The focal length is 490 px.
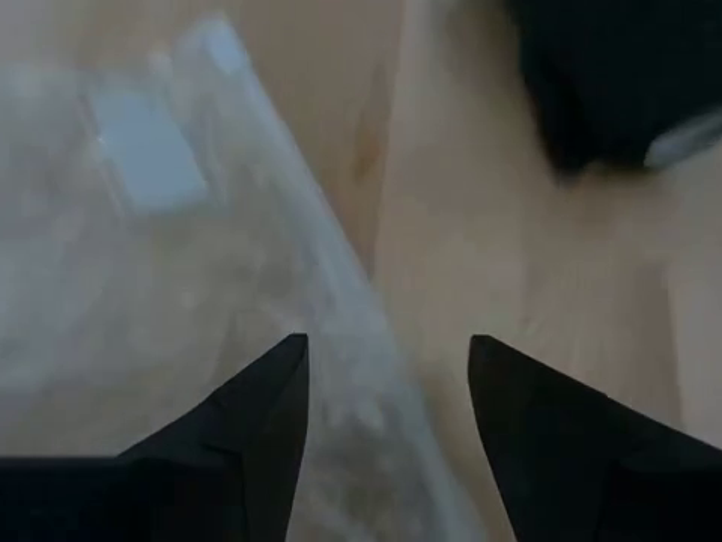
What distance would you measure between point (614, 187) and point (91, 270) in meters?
0.16

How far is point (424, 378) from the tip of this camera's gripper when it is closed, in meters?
0.02

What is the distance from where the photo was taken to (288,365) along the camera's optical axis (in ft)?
0.28

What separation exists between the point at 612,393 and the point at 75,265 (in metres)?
0.15

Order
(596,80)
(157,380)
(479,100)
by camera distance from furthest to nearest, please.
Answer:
(479,100), (596,80), (157,380)

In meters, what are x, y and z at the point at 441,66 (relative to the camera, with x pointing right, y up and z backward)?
(0.027, 0.070, -0.168)

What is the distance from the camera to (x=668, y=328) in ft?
0.47

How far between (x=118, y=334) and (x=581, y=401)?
0.11 meters

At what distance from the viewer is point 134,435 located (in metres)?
0.11

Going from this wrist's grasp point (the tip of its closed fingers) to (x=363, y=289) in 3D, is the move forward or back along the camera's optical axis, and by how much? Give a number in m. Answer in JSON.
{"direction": "forward", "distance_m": 0.025}

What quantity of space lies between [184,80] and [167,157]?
1.13 inches

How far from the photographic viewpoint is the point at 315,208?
0.14m

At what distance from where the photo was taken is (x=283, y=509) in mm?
86

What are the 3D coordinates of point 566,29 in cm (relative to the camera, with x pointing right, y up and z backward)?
(6.0, 7.0, -14.3)

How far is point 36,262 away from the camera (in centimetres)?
12.5

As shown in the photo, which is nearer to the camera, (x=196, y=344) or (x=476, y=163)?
(x=196, y=344)

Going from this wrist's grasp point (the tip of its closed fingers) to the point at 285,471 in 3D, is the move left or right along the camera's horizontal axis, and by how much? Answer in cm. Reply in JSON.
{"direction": "left", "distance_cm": 2.0}

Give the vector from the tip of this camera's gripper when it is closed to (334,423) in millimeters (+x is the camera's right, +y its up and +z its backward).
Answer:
(-13, -18, -12)

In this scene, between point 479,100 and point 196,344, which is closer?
point 196,344

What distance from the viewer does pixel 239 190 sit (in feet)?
0.46

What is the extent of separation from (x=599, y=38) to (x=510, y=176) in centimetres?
4.4

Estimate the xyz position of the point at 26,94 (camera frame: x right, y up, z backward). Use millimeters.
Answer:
(-101, 53, -142)

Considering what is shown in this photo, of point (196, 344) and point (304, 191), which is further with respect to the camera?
point (304, 191)

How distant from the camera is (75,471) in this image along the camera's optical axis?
34 mm

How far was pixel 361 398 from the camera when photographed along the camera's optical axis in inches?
4.90

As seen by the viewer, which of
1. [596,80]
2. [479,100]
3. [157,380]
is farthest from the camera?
[479,100]

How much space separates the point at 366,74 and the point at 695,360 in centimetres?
13.3
